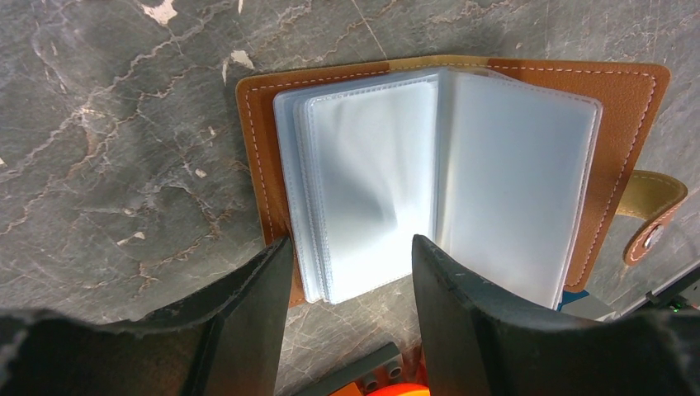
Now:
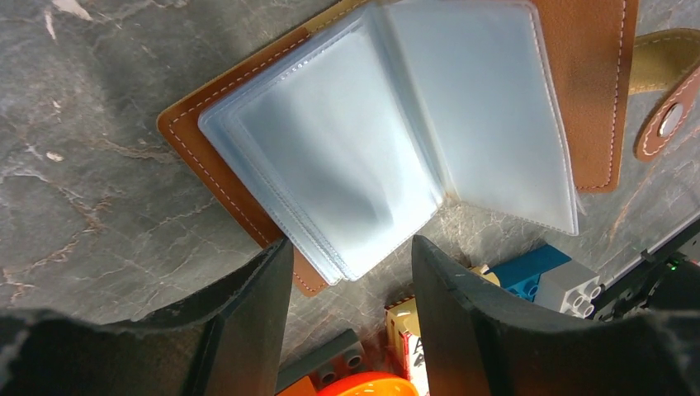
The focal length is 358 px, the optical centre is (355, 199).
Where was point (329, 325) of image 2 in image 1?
[376, 337]
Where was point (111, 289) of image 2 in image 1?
hidden
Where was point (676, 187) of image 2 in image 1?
[682, 235]
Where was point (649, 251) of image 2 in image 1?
[653, 292]
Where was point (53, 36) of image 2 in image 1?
[224, 80]
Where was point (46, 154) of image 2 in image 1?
[195, 171]
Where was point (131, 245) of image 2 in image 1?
[237, 251]
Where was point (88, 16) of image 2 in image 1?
[252, 66]
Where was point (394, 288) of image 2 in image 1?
hidden
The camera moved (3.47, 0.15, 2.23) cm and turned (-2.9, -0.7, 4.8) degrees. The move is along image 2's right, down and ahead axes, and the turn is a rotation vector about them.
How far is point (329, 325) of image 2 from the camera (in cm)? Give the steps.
Same point in image 1: (376, 337)
Lens distortion: small
Corrected for the turn = (376, 337) rotated by (2.9, 0.7, -4.8) degrees = (391, 314)
Parallax in x = 391 - 329 = 62 px
Pixels from centre = 391 - 355 = 36 px
Depth = (focal length × move right - pixels from centre × move ahead) / parallax = (358 × 3.47 - 36 × 2.23) / 62 = (1242.26 - 80.28) / 62 = 1161.98 / 62 = 18.7 cm
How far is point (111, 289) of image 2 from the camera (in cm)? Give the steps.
Same point in image 1: hidden, so can't triangulate
Depth ≈ 12.9 cm
